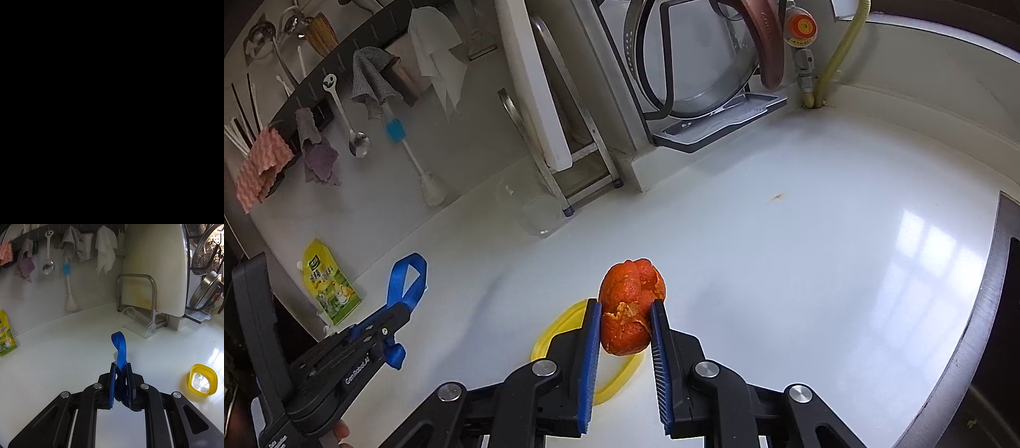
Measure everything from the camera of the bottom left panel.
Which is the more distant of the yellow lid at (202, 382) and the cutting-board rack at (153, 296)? the cutting-board rack
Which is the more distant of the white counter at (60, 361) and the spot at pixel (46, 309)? the spot at pixel (46, 309)
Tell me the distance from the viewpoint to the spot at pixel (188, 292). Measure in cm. 24.7cm
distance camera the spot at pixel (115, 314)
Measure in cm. 45.2cm
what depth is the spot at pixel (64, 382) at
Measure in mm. 189mm
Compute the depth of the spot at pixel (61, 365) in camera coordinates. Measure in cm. 22.9cm
